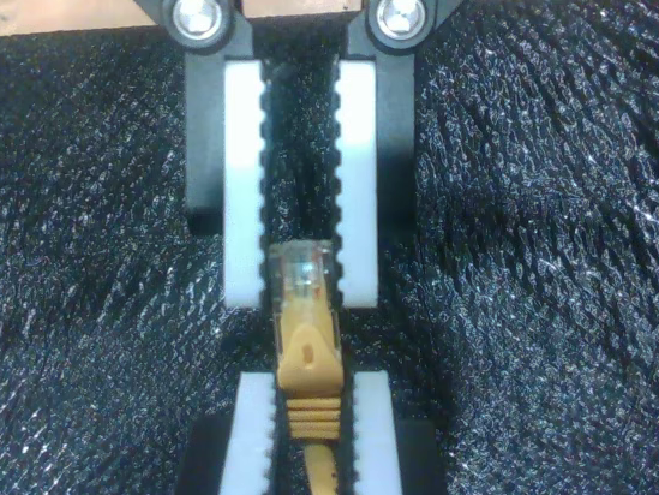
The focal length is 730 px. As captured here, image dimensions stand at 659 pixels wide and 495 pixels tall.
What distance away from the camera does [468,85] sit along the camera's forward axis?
1.405 feet

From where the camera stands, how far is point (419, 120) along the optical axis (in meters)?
0.428

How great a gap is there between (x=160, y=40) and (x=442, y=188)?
0.197m

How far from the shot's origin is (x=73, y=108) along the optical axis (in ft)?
1.472

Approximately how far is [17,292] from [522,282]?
0.964 ft

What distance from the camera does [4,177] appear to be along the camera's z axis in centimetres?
44.6

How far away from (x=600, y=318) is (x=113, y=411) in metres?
0.276

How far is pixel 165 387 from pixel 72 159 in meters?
0.149

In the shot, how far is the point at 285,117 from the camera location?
1.438 feet

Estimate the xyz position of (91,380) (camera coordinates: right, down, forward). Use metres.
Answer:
(-0.136, 0.076, 0.422)

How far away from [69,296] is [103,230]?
1.71 inches

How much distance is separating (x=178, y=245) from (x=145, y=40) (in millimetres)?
133

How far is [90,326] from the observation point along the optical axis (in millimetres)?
427

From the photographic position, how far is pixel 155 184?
0.436 metres

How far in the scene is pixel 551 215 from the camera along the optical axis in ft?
1.359

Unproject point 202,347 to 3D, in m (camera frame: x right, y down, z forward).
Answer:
(-0.073, 0.057, 0.418)

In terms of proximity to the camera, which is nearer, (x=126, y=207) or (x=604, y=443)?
(x=604, y=443)

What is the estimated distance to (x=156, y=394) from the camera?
416mm

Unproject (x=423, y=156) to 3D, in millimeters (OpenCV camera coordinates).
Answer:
(54, -53, 425)
